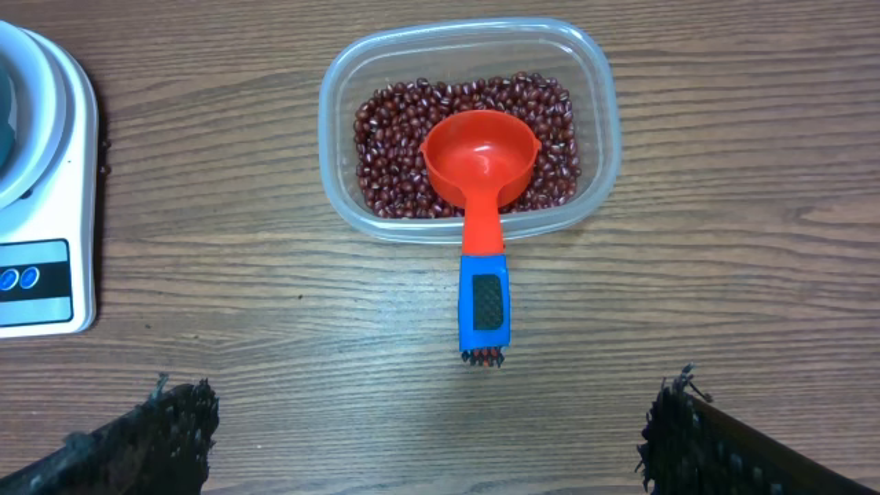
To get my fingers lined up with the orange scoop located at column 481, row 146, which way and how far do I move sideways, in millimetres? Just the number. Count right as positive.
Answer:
27
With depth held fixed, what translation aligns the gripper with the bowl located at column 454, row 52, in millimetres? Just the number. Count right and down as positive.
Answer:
(9, -66)
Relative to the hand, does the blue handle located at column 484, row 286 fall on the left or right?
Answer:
right
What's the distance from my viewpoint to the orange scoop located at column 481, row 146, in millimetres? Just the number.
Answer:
283
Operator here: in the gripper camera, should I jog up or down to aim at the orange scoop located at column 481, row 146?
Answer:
up
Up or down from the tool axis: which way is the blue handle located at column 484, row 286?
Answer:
down
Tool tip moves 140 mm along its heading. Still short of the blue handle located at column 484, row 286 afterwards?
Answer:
no
